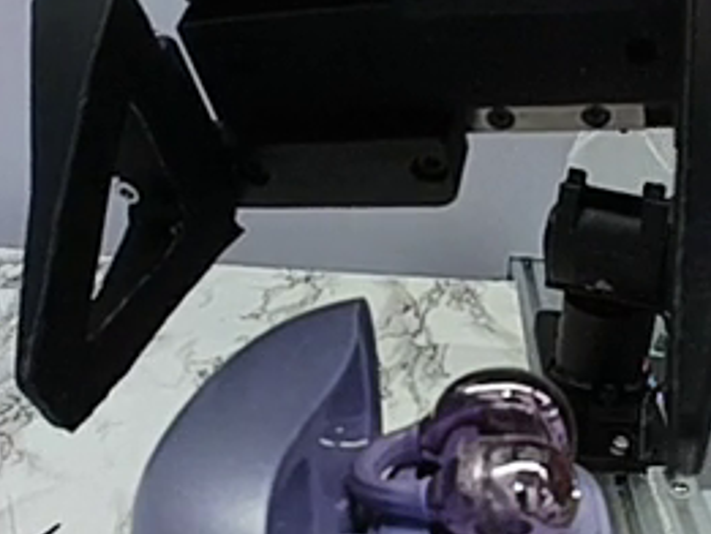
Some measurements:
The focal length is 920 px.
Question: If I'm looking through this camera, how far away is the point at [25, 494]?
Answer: The depth is 473 mm.

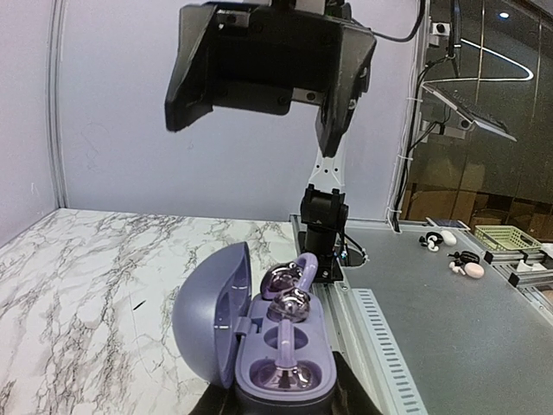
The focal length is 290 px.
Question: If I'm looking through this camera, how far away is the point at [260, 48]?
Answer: The depth is 153 mm.

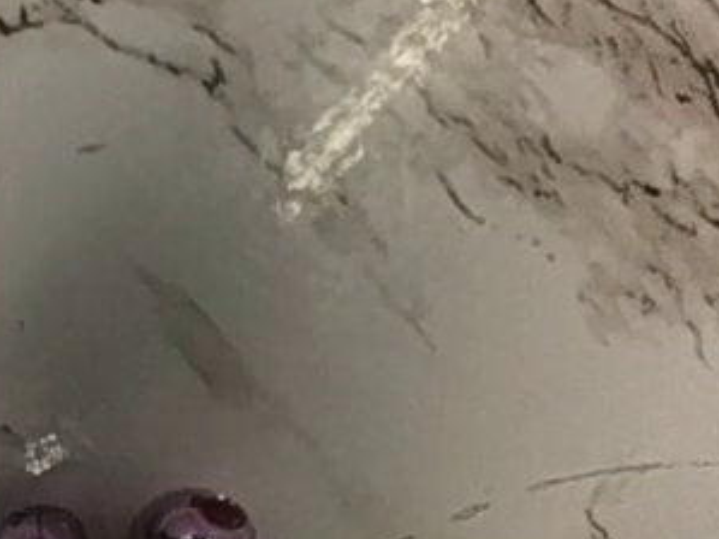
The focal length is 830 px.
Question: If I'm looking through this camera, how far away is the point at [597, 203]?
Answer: The depth is 101 mm.

